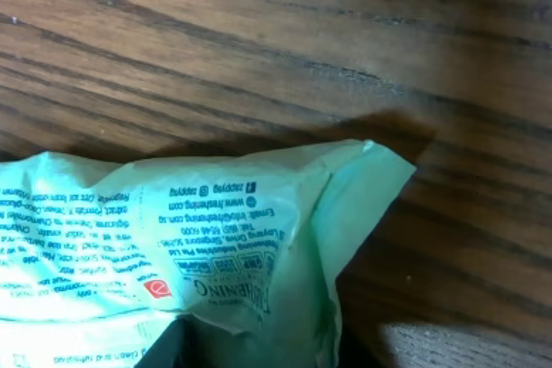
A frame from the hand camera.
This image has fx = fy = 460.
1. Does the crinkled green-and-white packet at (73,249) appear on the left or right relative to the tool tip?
Left.
